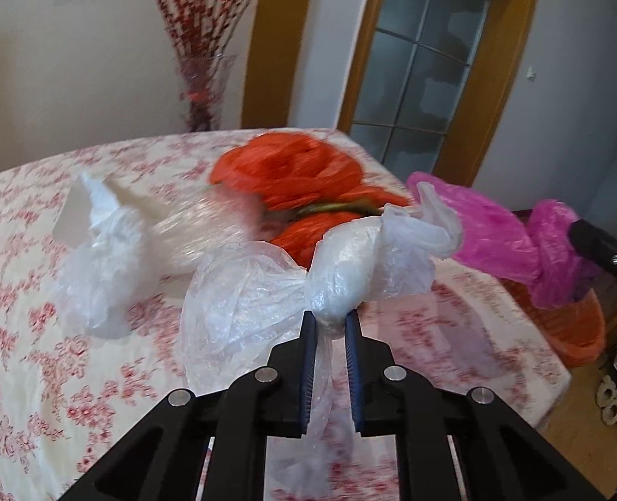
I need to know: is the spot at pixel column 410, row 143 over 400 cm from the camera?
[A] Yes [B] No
[B]
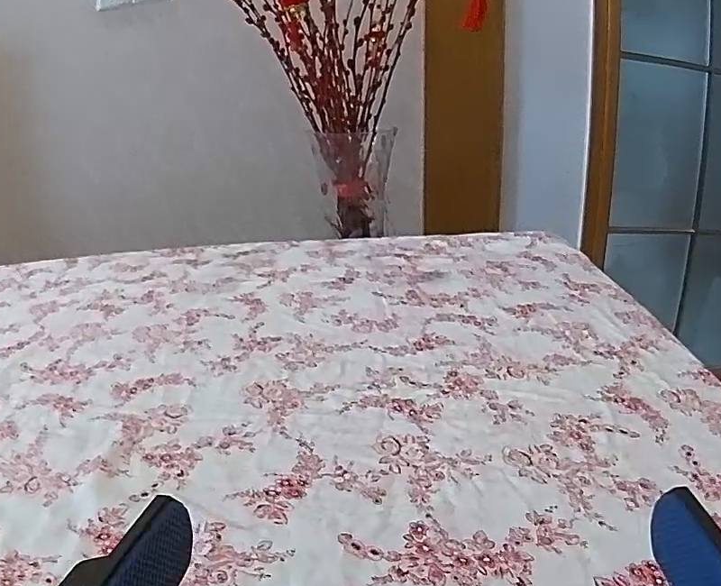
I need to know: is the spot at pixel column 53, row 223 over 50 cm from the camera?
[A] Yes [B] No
[A]
